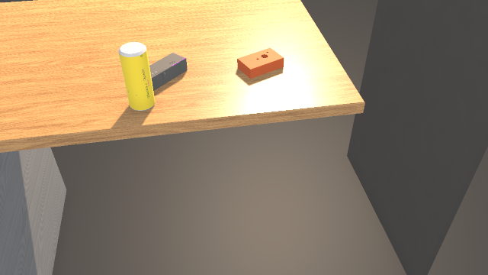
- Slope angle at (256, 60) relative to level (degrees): 0
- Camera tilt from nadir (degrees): 49
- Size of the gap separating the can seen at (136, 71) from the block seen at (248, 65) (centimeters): 21.7
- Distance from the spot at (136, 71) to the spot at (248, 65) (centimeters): 26.8
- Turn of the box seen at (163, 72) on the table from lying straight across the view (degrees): 52
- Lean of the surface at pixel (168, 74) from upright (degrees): 1
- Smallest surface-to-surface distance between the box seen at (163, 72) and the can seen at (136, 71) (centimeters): 1.4
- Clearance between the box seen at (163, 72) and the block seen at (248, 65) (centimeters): 11.6
